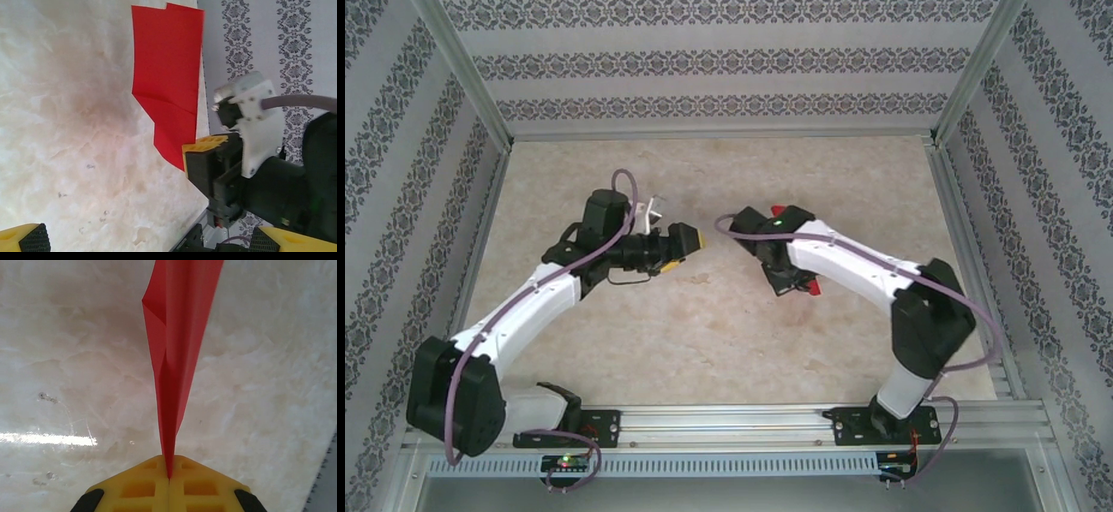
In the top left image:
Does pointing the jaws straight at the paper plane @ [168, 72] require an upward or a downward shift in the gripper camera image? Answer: up
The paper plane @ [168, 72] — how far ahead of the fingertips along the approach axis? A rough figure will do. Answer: 21 cm
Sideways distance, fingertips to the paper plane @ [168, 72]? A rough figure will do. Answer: 2 cm right
